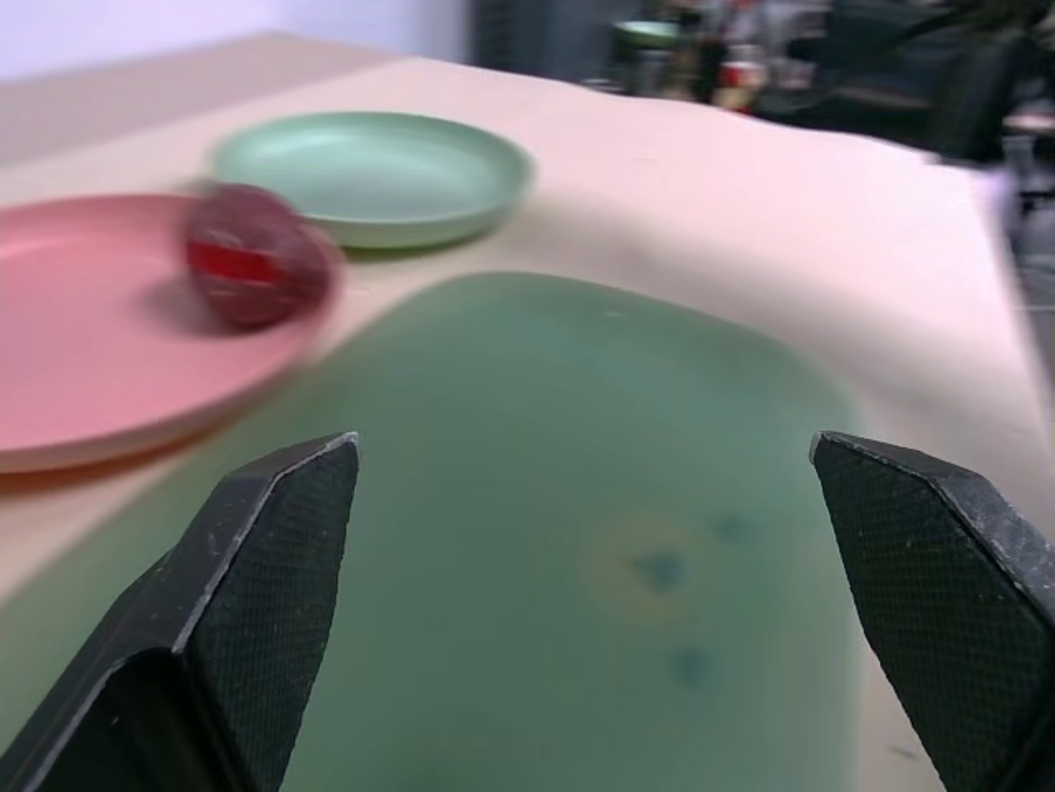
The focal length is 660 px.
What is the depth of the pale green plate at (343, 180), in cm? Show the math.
True size ≈ 18.1 cm
Edge pixels: (221, 180), (529, 180)
Size in pixels = 529 - 221 = 308 px
Depth = focal length · true size / size in pixels = 660 · 18.1 / 308 = 38.8 cm
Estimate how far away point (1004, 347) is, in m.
0.329
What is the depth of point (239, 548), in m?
0.064
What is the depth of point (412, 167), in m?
0.448
